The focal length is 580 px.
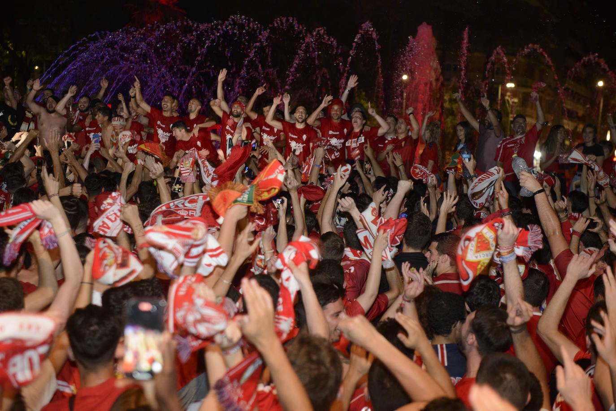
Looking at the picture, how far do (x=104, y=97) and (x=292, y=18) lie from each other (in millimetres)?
8868

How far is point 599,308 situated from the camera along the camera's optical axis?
3.18 m

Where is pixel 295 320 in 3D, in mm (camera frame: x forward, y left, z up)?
(3545, 78, -705)

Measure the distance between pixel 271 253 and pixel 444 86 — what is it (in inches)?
910

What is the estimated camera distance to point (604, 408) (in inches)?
113

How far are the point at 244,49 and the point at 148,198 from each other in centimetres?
1794

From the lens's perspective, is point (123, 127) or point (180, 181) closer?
point (180, 181)

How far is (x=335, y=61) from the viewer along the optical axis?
996 inches

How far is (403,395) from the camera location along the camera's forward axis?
251 cm

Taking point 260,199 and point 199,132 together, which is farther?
point 199,132

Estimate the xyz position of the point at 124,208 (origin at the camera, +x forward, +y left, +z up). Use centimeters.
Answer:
(390, 123, -2)

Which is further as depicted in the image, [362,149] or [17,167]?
[362,149]

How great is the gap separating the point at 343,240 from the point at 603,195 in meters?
3.50

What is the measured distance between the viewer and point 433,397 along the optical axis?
231 centimetres

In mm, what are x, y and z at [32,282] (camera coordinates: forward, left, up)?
(4004, 1908, -533)

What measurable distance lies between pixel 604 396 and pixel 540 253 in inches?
103

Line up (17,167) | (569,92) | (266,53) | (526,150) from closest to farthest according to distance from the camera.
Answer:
(17,167) < (526,150) < (266,53) < (569,92)

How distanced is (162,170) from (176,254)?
2.68m

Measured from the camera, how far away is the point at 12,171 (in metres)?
6.33

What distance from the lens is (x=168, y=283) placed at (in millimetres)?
3951

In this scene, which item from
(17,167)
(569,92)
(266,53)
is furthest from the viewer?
(569,92)

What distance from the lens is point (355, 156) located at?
33.3 ft

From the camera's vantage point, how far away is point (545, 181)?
7.51 meters
